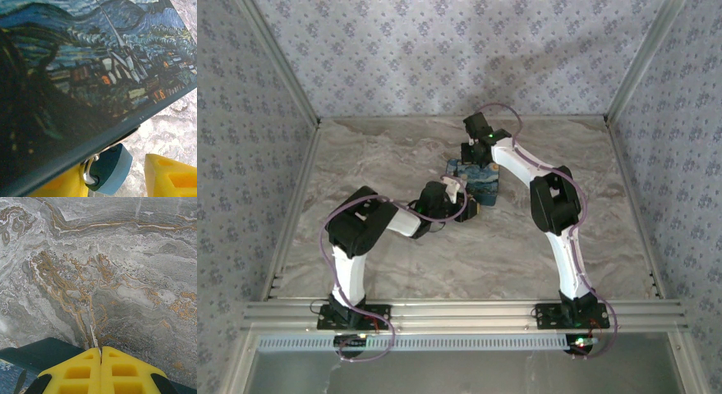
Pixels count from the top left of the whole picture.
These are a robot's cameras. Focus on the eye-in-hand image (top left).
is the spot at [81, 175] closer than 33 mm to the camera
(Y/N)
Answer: N
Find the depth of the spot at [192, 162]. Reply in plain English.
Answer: About 178 mm.
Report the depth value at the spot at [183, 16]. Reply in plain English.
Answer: Close to 371 mm.
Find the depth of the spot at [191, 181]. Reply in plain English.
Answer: I'd say 65 mm.
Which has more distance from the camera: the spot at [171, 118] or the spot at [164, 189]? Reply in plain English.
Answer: The spot at [171, 118] is more distant.
